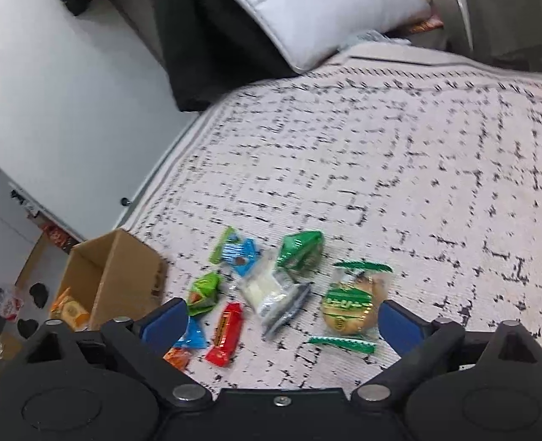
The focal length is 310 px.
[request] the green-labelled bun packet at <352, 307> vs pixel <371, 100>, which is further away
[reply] Pixel <371, 100>.
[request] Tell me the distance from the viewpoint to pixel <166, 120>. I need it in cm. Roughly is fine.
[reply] 151 cm.
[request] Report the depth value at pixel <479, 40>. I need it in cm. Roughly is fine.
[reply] 59 cm.
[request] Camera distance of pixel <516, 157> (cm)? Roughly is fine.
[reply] 24 cm.
